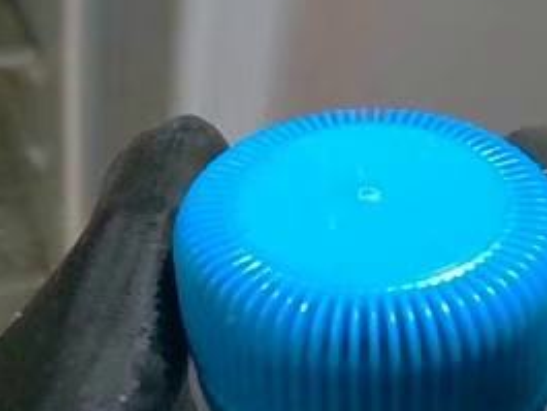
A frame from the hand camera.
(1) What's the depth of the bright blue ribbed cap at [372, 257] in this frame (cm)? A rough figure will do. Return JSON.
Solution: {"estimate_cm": 6}
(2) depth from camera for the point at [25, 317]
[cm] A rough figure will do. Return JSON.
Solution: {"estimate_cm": 7}
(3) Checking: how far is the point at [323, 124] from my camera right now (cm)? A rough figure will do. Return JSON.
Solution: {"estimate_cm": 8}
